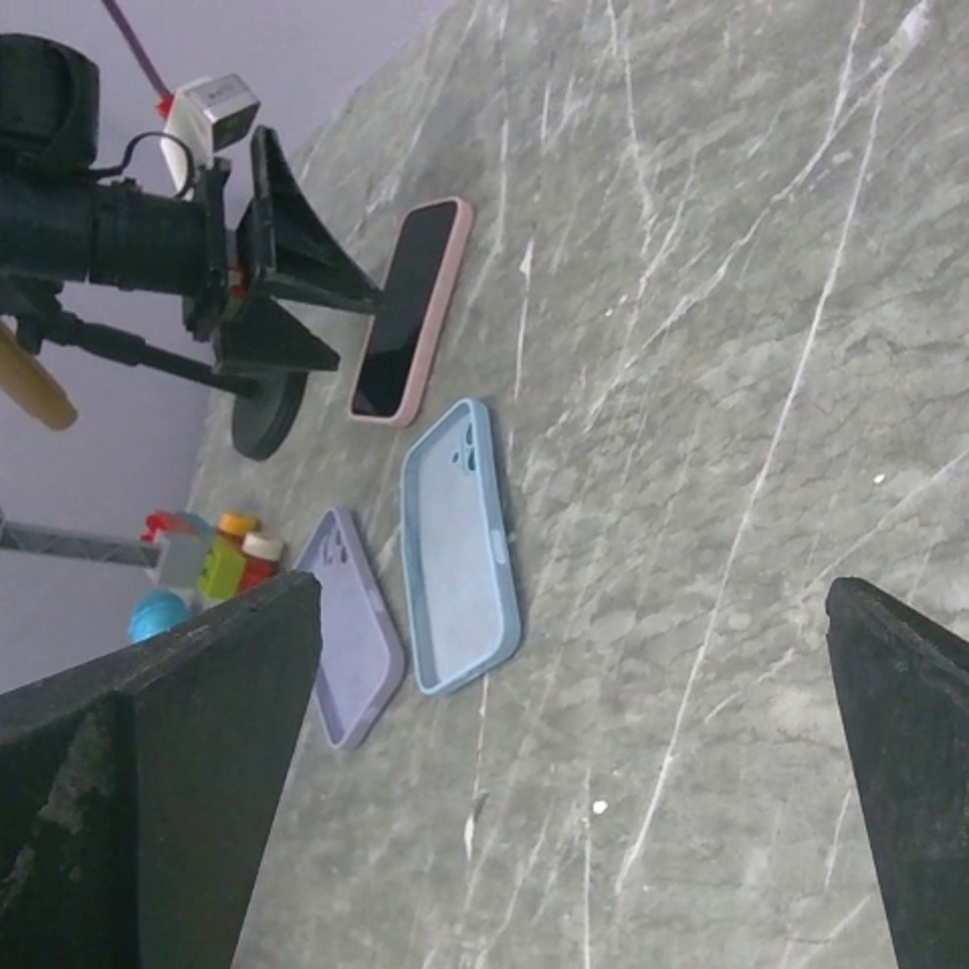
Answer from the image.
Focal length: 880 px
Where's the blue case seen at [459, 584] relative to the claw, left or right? Left.
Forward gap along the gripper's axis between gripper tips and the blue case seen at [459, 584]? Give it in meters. 0.172m.
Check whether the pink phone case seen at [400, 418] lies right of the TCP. Nope.
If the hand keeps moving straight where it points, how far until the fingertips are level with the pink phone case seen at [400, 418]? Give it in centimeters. 29.6cm.
